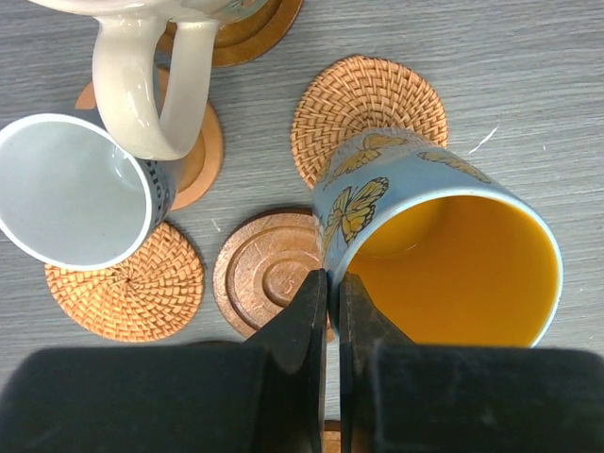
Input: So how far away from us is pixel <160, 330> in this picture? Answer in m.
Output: approximately 0.310 metres
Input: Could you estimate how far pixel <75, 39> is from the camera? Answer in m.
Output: approximately 0.244 metres
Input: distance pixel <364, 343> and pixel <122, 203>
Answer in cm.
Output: approximately 19.5 centimetres
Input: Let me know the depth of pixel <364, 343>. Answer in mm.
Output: approximately 79 millimetres
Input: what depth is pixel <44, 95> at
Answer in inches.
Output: approximately 10.1 inches
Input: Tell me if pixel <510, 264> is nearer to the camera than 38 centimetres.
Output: yep
